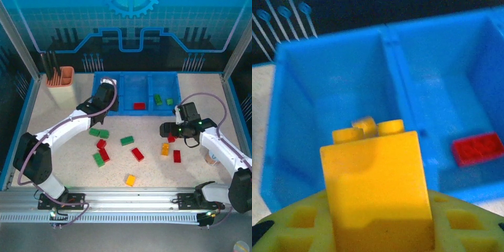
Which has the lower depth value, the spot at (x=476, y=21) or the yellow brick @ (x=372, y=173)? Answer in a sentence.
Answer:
Checking the spot at (x=476, y=21) against the yellow brick @ (x=372, y=173), the one with less depth is the yellow brick @ (x=372, y=173).
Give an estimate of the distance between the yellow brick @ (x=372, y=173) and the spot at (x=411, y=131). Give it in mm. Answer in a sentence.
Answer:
The yellow brick @ (x=372, y=173) and the spot at (x=411, y=131) are 18 mm apart.
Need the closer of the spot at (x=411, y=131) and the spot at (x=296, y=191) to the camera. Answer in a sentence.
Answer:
In this photo, of the spot at (x=411, y=131) and the spot at (x=296, y=191), the one closer to the camera is the spot at (x=411, y=131).
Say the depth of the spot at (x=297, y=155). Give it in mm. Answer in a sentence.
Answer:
The spot at (x=297, y=155) appears at a camera distance of 253 mm.
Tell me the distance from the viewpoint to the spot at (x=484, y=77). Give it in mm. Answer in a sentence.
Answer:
The range from the camera to the spot at (x=484, y=77) is 315 mm.
